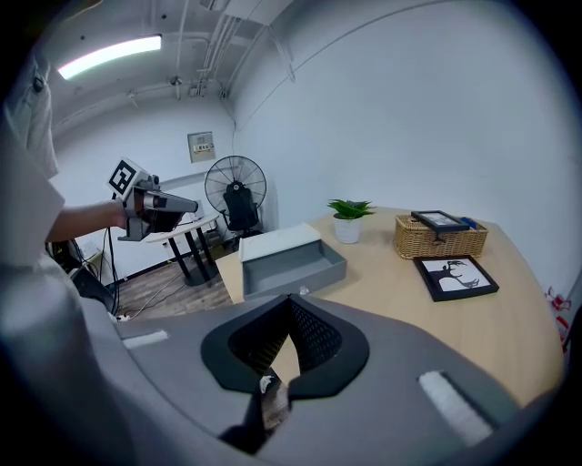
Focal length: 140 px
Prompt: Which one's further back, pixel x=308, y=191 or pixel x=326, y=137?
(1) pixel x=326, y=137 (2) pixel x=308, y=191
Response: 2

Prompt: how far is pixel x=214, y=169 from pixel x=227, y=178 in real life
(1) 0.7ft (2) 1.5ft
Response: 1

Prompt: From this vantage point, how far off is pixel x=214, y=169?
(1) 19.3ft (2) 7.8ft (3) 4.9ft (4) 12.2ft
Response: 3

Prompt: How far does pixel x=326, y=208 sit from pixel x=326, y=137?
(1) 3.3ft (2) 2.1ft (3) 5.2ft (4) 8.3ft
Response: 2

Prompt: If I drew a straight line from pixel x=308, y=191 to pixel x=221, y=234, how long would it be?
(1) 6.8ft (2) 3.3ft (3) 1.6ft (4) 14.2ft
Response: 1

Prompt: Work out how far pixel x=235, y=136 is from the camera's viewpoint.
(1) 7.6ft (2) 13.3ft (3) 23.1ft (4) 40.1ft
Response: 1

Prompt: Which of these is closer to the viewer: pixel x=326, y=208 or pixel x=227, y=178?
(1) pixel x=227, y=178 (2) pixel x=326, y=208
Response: 2

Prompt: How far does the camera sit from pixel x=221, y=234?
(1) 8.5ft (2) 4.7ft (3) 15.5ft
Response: 1

